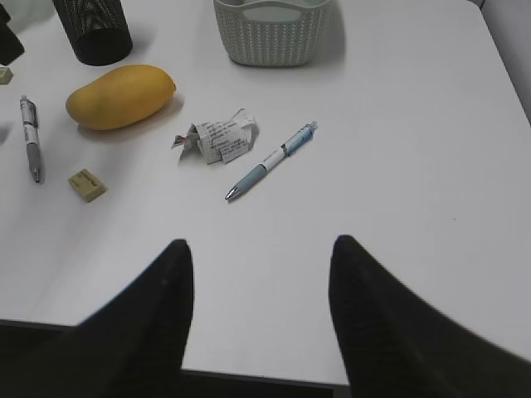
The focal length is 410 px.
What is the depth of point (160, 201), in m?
0.405
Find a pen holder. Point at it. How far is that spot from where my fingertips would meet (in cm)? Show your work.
Where the fingertips would meet: pixel (263, 269), depth ≈ 12.1 cm
Pen holder: pixel (95, 32), depth ≈ 51.0 cm
Ahead = object depth − fingertip depth = 51.0 − 12.1 = 38.9 cm
Right of the fingertips ≈ -21.2 cm
Down from the fingertips ≈ -21.3 cm
Straight-line distance = √(ahead² + right² + down²) = √(38.9² + (-21.2)² + (-21.3)²) = 49.2 cm
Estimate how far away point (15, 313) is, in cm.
33.8
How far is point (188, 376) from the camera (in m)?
0.315
